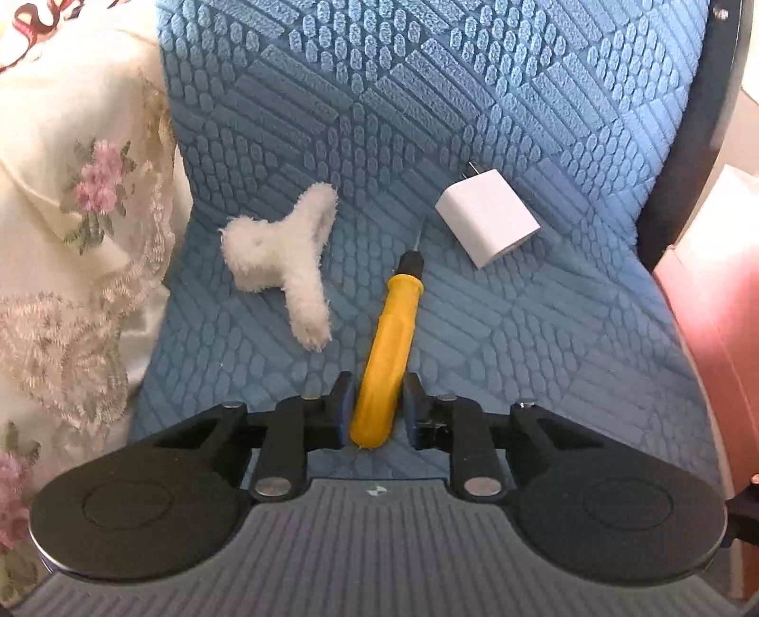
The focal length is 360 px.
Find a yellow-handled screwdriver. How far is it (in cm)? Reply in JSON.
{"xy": [387, 351], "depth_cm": 16.6}
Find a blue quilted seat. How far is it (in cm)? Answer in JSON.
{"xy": [545, 356], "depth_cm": 19.0}
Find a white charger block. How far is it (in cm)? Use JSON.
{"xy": [488, 222], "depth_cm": 21.1}
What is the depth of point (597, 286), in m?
0.22
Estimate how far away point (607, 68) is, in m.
0.16
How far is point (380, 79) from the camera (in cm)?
17.8
